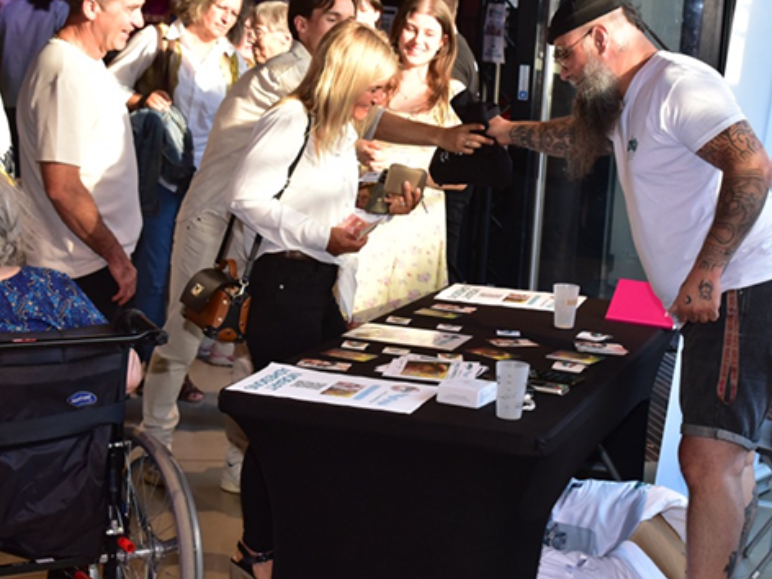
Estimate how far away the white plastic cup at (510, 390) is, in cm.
262.1
